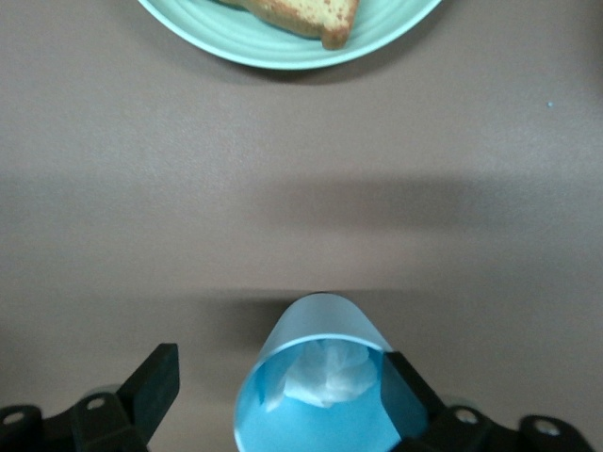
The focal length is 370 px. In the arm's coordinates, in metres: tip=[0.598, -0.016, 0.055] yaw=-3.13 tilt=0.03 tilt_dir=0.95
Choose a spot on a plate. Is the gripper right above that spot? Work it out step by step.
Plate: at (227, 32)
Going straight down, the gripper lands at: (285, 341)
Gap right in the image ≈ -0.028 m
Gap up in the image ≈ 0.165 m
Image right, in the arm's axes = (cos(yaw), sin(yaw)) = (cos(-3.13), sin(-3.13)) = (-1.000, -0.012)
Image up, in the arm's axes = (-sin(yaw), cos(yaw)) = (0.012, -1.000)
Move = gap right · image right + gap up · image up = -0.028 · (-1.000, -0.012) + 0.165 · (0.012, -1.000) = (0.030, -0.165) m
New position = tip + move = (0.598, -0.016) + (0.030, -0.165) = (0.628, -0.181) m
Distance to move = √(0.030² + (-0.165)²) = 0.168 m
Lined up (within 0.02 m)? 0.168 ≥ 0.02, so no
